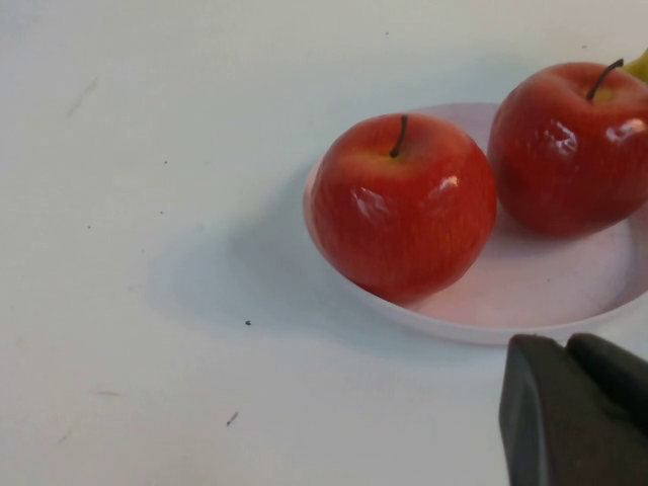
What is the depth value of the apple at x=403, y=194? about 23.7 cm
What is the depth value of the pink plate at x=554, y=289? about 28.7 cm
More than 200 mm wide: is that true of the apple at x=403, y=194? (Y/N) N
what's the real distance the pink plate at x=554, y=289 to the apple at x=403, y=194 about 10.0 cm
